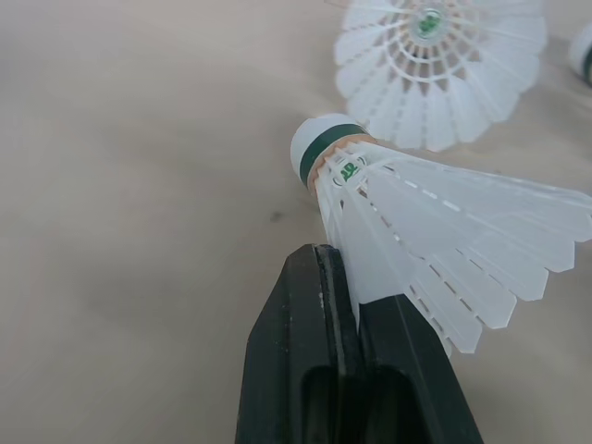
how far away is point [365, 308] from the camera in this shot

Around 2.6 in.

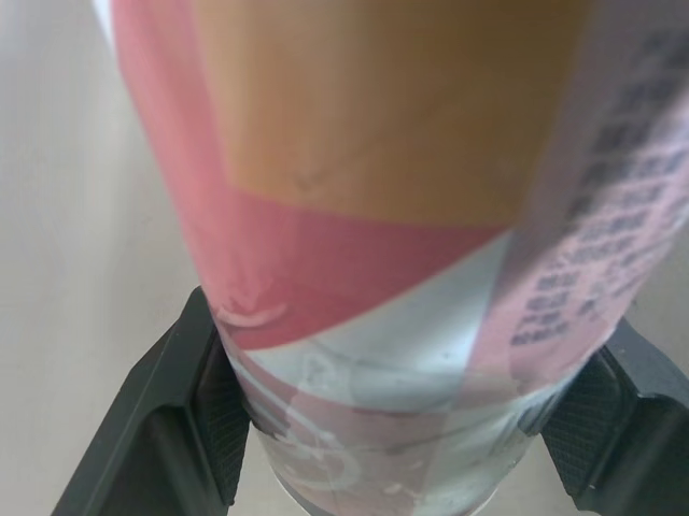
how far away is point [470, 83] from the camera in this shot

Around 1.5 in.

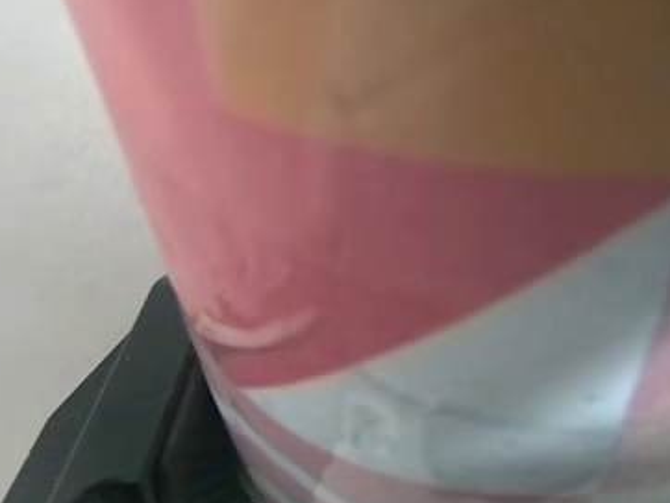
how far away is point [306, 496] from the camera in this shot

Around 2.4 in.

